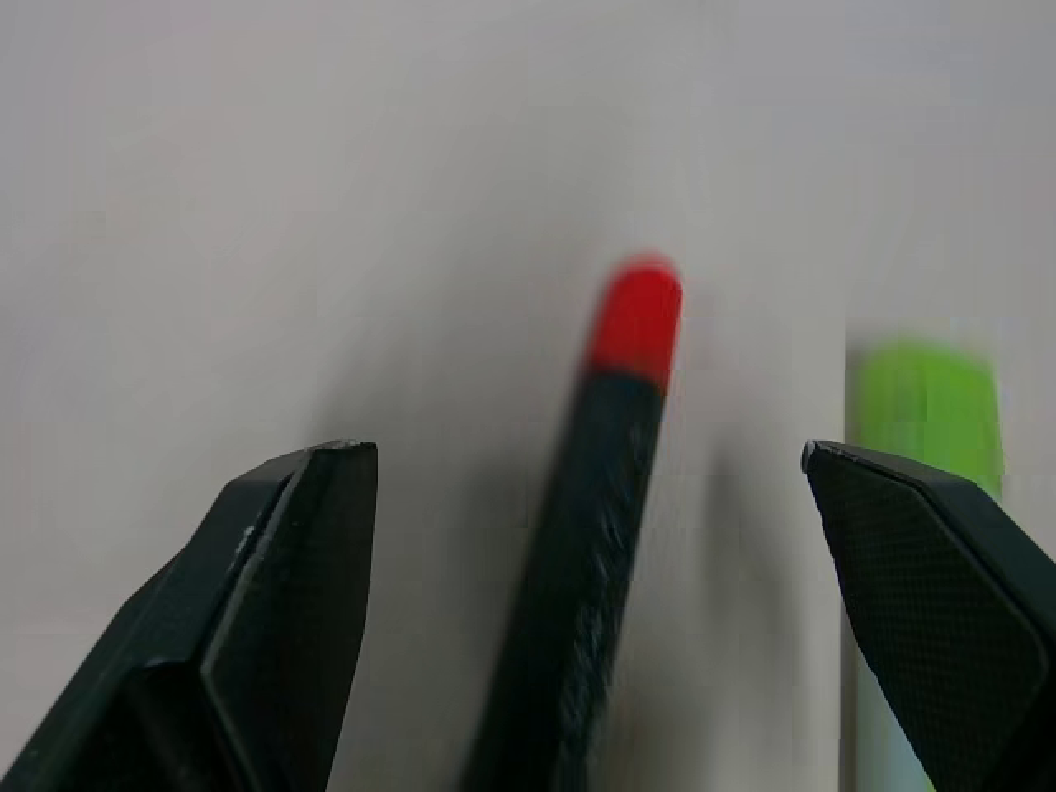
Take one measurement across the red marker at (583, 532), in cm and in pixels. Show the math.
Real span ~ 1.6 cm
Edges: (539, 520), (635, 548)
Span in the image = sqrt((635 - 539)**2 + (548 - 520)**2) = 100 px
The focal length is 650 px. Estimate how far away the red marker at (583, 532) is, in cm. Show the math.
Distance from the camera = focal length * real span / span in the image = 650 * 1.6 / 100 = 10.4 cm
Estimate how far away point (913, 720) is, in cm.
7.3
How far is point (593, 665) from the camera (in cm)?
9.0
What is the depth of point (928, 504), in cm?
7.2
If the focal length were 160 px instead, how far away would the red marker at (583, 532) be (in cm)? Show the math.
Distance from the camera = focal length * real span / span in the image = 160 * 1.6 / 100 = 2.6 cm
